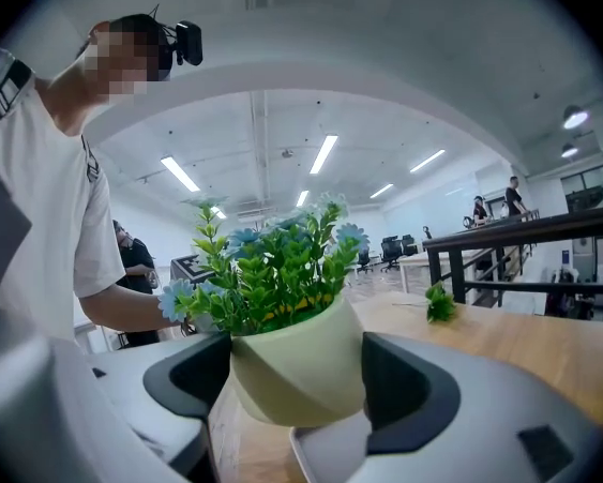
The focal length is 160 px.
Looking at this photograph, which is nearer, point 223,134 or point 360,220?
point 223,134

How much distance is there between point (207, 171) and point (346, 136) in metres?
3.311

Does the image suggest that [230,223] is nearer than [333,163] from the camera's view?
No

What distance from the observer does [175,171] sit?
6.936 ft

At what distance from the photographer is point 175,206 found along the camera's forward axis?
4.031 m

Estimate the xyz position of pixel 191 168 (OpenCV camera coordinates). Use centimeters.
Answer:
(-242.1, -165.0, 301.7)

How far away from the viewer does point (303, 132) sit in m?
3.003

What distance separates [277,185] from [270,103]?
3.047 m

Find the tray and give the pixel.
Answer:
[334, 450]

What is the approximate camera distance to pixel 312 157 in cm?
398.6

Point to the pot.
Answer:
[300,370]

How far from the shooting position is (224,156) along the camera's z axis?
3048mm

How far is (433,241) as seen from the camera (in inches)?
28.92

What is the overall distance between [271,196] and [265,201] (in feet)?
0.985

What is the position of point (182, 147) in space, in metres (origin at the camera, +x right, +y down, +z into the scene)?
(-2.133, -1.749, 2.319)

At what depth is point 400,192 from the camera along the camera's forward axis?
5298 mm

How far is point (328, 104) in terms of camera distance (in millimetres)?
2368

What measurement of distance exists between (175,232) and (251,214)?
102.17 inches

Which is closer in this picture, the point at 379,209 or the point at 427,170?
the point at 427,170
